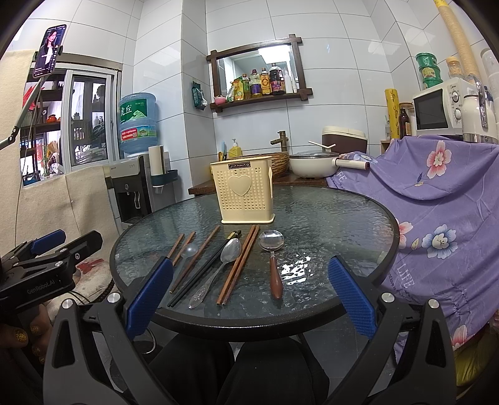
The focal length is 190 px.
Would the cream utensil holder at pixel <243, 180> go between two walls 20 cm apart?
yes
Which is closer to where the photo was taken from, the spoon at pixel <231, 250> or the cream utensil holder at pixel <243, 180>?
the spoon
